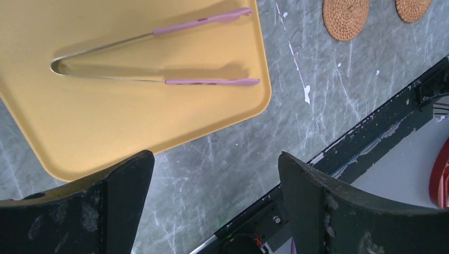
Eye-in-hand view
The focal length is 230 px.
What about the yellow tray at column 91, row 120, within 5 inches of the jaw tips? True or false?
false

